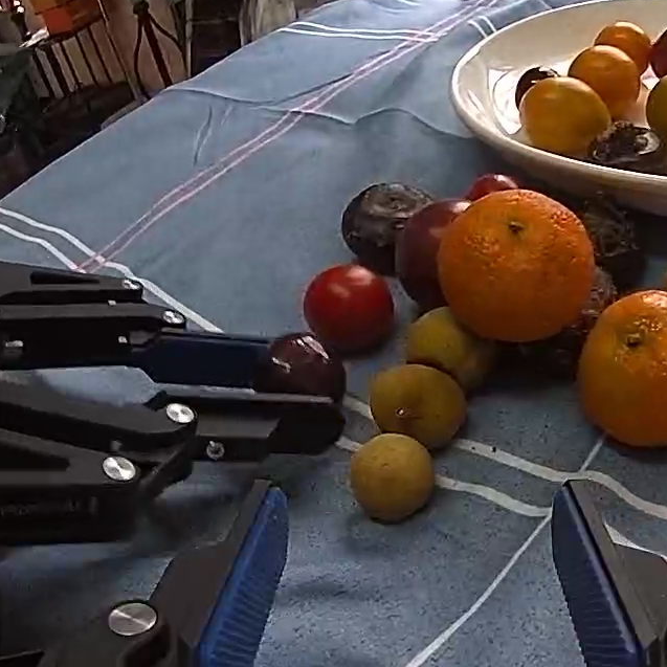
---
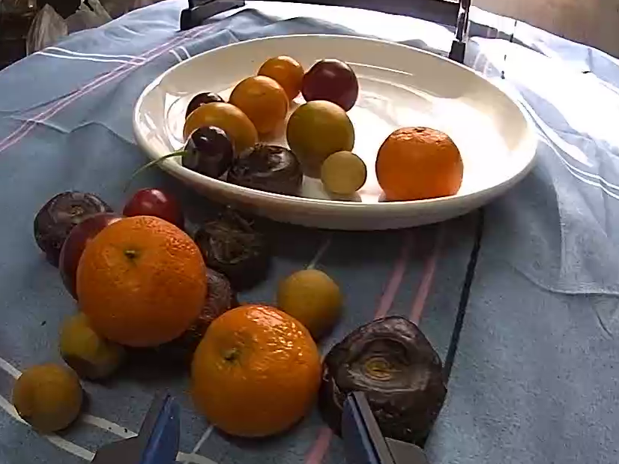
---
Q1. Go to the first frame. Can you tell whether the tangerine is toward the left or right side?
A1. right

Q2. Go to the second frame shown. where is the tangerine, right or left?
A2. left

